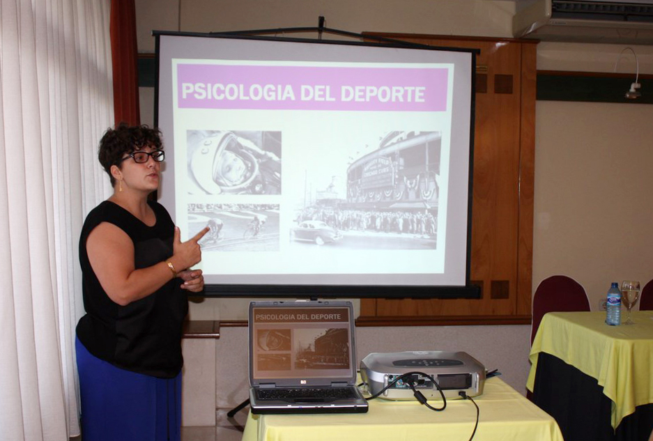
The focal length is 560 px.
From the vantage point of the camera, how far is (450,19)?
3.95m

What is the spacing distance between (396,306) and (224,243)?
1519 millimetres

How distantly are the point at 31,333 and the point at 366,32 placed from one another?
2.91 metres

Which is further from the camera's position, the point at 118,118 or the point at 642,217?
the point at 642,217

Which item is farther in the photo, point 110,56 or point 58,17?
point 110,56

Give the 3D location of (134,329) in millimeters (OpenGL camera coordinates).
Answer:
(-674, -381, -1971)

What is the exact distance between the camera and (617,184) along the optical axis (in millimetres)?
4168

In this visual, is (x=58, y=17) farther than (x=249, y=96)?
No

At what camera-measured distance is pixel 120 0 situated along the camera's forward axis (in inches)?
112

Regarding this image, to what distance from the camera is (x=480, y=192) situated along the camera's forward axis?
13.0ft

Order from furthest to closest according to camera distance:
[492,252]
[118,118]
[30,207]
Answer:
[492,252], [118,118], [30,207]

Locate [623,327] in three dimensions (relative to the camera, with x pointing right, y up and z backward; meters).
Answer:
(1.50, -0.54, -2.85)

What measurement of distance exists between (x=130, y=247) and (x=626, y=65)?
12.6 feet

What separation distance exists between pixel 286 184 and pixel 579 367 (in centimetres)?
178

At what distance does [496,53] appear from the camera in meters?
3.95

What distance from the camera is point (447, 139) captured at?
10.1 ft

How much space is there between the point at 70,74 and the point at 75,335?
1057 mm

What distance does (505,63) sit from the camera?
3.96 m

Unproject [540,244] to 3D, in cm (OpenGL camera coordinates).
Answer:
(155, -17, -409)

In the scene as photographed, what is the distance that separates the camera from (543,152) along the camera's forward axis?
4.07m

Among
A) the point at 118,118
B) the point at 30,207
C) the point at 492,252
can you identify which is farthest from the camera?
the point at 492,252

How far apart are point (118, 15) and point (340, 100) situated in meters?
1.19

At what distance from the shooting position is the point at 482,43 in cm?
395
